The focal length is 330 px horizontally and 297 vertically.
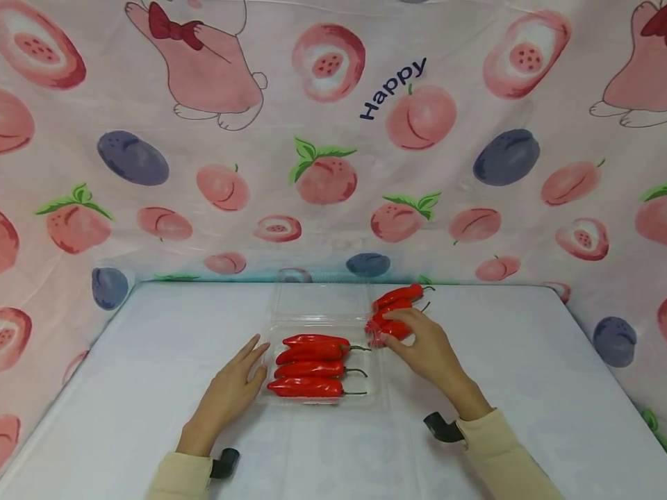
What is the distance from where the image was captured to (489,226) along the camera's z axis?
2.135ft

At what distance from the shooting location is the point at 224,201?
1.958ft

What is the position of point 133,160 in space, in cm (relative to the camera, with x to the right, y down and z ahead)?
(-32.0, -15.8, 53.7)

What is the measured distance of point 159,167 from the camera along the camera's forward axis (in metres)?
0.55

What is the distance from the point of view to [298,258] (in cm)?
76.0

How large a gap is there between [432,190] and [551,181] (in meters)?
0.21

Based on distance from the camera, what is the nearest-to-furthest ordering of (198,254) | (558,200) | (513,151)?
(513,151) < (558,200) < (198,254)

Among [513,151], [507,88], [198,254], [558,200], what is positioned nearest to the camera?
[507,88]

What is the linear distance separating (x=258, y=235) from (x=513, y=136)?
1.593 ft

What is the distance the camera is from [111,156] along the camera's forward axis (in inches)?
20.96

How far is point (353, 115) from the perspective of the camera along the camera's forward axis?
1.585ft

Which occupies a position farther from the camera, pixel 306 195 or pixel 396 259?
pixel 396 259

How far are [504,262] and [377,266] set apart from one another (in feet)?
0.91

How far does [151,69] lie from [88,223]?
36.1cm

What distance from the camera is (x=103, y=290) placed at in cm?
69.8

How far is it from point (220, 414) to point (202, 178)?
0.41m

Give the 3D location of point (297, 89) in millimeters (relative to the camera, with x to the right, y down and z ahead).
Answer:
(-49, -241, 453)

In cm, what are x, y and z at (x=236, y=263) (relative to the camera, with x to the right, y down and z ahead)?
(-22.3, 3.4, 76.8)

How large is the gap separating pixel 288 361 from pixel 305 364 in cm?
3.6

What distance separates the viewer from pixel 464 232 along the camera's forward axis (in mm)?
657

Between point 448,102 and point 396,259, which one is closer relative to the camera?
point 448,102

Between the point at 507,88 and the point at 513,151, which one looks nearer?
the point at 507,88

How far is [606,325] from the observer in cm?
63.6
